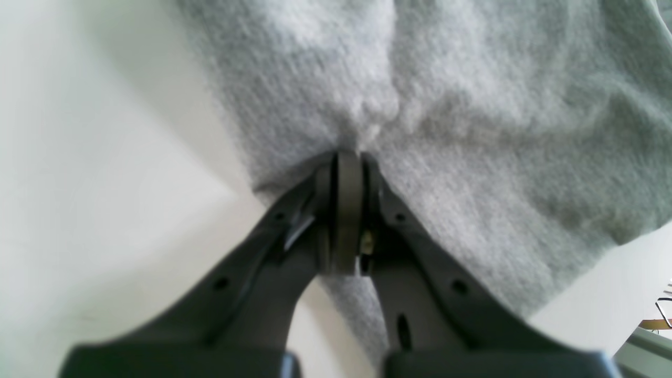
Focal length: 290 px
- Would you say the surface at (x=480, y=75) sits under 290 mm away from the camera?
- Yes.
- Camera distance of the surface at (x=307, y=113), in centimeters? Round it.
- 11 cm.
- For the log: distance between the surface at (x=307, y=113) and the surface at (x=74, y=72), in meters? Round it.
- 0.08 m.
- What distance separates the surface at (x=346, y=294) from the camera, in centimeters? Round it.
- 12 cm.
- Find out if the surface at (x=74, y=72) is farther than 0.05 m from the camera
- Yes.
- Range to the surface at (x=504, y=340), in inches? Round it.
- 2 in.
